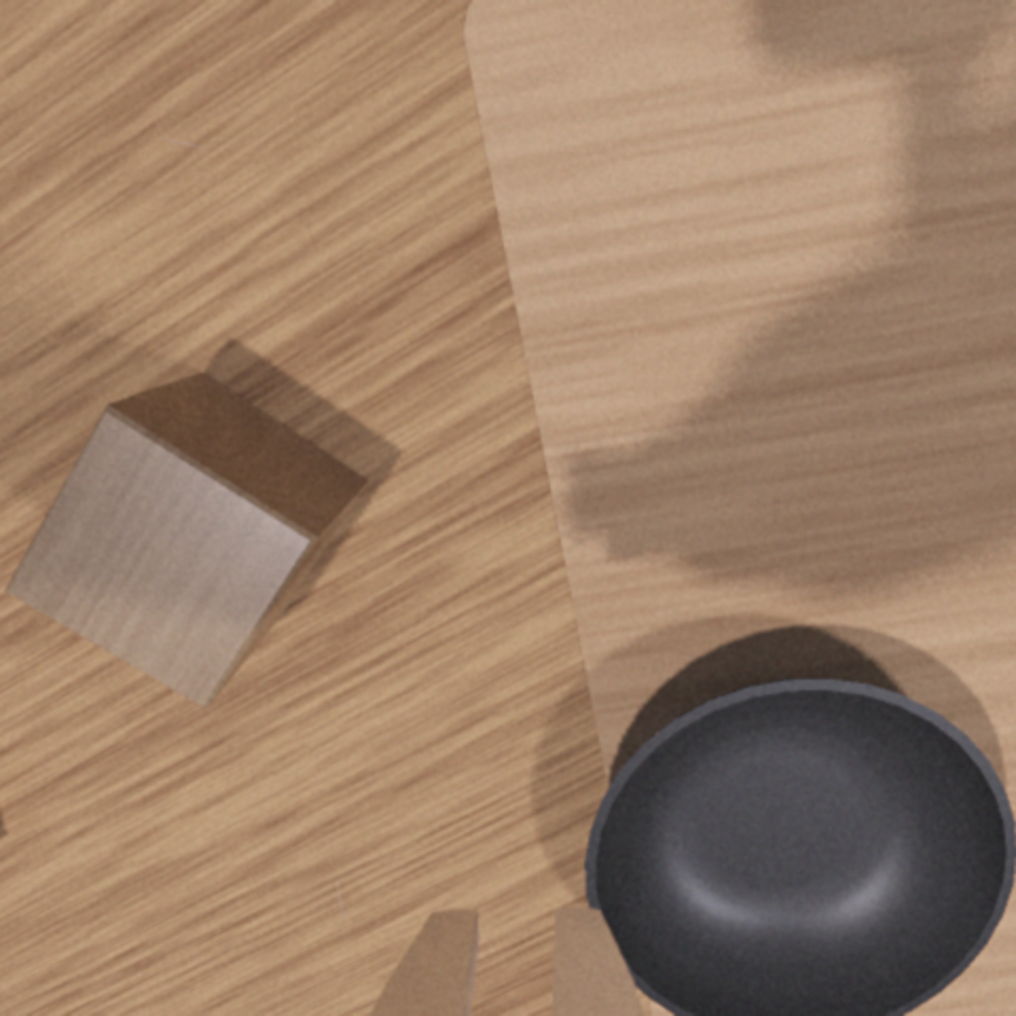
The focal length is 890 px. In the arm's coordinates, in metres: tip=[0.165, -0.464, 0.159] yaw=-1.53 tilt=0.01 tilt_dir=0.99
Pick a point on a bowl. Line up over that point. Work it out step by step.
Bowl: at (803, 854)
Going straight down, the gripper lands at: (546, 604)
Error right in the picture ≈ 0.076 m
Error up in the picture ≈ -0.079 m
Picture right, in the arm's axes = (cos(yaw), sin(yaw)) = (cos(-1.53), sin(-1.53)) = (0.041, -0.999)
Picture up, in the arm's axes = (-sin(yaw), cos(yaw)) = (0.999, 0.041)
Move = error right × picture right + error up × picture up = 0.076 × (0.041, -0.999) + (-0.079) × (0.999, 0.041) = (-0.076, -0.079) m
Goal = tip + move = (0.165, -0.464) + (-0.076, -0.079) = (0.089, -0.543) m
Distance to move = √((-0.076)² + (-0.079)²) = 0.110 m
Lined up already (within 0.02 m)? 0.110 ≥ 0.02, so no
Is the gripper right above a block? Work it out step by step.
Block: at (185, 532)
Going straight down, the gripper lands at: (546, 604)
Error right in the picture ≈ -0.074 m
Error up in the picture ≈ 0.039 m
Picture right, in the arm's axes = (cos(yaw), sin(yaw)) = (cos(-1.53), sin(-1.53)) = (0.041, -0.999)
Picture up, in the arm's axes = (-sin(yaw), cos(yaw)) = (0.999, 0.041)
Move = error right × picture right + error up × picture up = -0.074 × (0.041, -0.999) + 0.039 × (0.999, 0.041) = (0.036, 0.076) m
Goal = tip + move = (0.165, -0.464) + (0.036, 0.076) = (0.201, -0.388) m
Distance to move = √(0.036² + 0.076²) = 0.084 m
Lined up (within 0.02 m)? 0.084 ≥ 0.02, so no
